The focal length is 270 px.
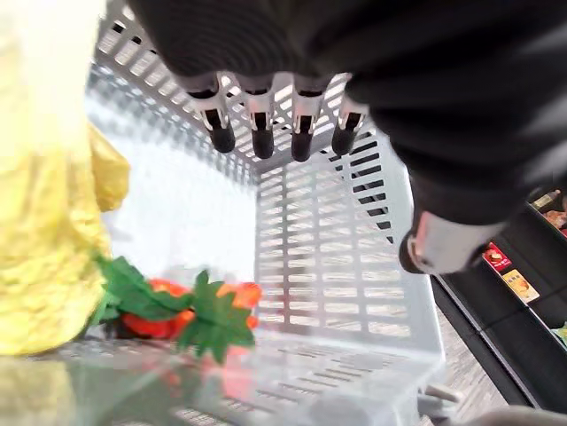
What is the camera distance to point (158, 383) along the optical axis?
0.097m

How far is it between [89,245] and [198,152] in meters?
0.185

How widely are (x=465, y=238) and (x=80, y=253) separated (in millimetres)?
161

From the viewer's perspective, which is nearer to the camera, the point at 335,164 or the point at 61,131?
the point at 61,131

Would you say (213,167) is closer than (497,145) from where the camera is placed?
No

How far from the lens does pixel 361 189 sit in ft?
0.881

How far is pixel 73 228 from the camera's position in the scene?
119 millimetres

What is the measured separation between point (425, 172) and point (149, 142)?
0.247m

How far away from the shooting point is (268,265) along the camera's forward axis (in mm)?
311

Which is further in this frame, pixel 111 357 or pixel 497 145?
pixel 111 357

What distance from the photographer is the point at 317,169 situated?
31.0 cm

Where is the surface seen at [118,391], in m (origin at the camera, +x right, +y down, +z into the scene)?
(-0.056, 0.055, 0.087)

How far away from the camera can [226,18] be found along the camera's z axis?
0.070 metres

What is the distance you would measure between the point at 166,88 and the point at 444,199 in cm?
24.7

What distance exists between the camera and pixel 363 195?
0.868 ft

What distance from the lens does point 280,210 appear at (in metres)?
0.327

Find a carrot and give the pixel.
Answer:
[181, 311]

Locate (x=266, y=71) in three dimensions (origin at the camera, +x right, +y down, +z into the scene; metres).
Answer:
(-0.008, -0.049, 0.088)
